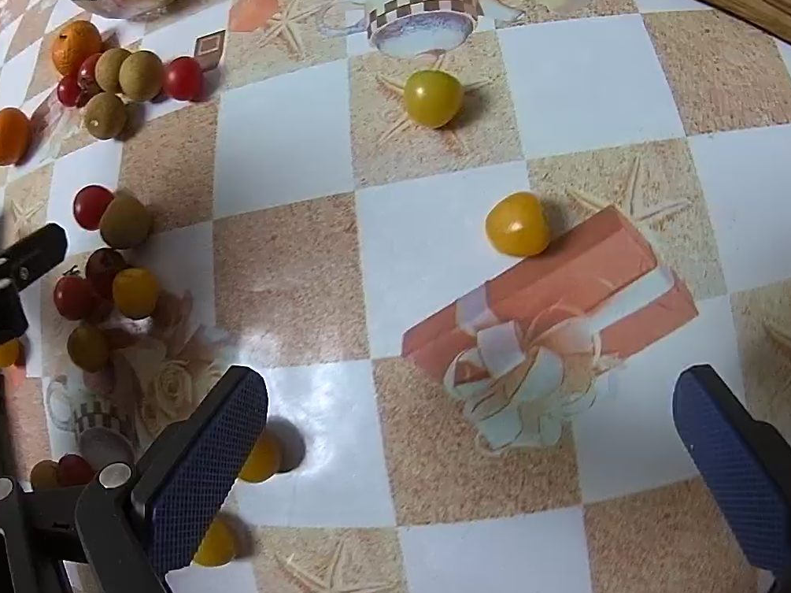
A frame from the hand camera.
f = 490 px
> Depth reading at the red tomato at 185,80?
[a] 111 millimetres
[b] 193 millimetres
b
> What distance is there between the red tomato at 185,80 and the yellow tomato at 517,230?
[a] 170 millimetres
[b] 102 millimetres
a
> the yellow tomato at 517,230 how wide
[a] 20 millimetres
[b] 44 millimetres
a
> For this image, determine the depth of the yellow tomato at 517,230.
[a] 251 millimetres
[b] 159 millimetres
b
